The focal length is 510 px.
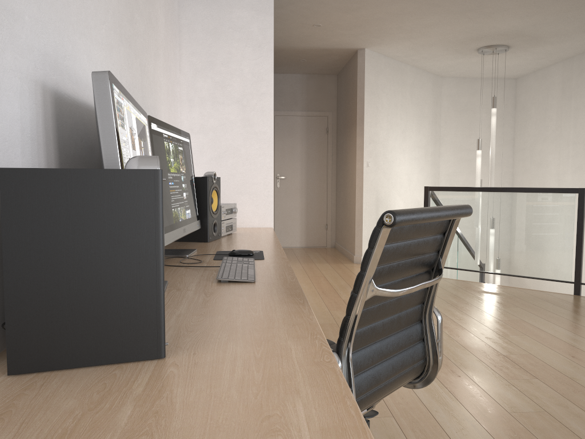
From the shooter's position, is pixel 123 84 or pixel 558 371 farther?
pixel 558 371

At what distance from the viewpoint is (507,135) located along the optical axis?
8158 mm

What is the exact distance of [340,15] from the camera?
16.6ft

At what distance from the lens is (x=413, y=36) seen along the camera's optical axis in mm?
5777

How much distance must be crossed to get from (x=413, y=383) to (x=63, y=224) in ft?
4.00

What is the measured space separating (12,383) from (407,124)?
694 cm

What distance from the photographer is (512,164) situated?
8.20 meters

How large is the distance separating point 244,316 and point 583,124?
672 cm

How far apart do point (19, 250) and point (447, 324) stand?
135 inches

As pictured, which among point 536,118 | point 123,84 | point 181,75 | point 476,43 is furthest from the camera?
point 536,118

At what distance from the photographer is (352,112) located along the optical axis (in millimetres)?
6714

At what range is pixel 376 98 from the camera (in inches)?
257

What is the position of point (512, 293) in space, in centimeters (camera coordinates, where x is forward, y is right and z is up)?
(481, 209, -70)

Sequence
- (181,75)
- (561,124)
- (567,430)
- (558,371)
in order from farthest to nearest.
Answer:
(561,124) → (181,75) → (558,371) → (567,430)

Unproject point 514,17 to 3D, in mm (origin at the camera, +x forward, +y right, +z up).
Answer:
(5078, 2225, 2024)

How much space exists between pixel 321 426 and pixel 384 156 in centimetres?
635

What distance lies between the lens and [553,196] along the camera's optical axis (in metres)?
4.84

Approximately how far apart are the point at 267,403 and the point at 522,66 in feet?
25.4

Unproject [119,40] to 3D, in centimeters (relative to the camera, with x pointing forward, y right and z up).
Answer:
(174, -59, 62)

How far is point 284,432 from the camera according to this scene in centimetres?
62

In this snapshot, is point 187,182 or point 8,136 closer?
point 8,136

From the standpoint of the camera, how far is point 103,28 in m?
1.55

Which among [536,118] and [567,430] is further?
[536,118]
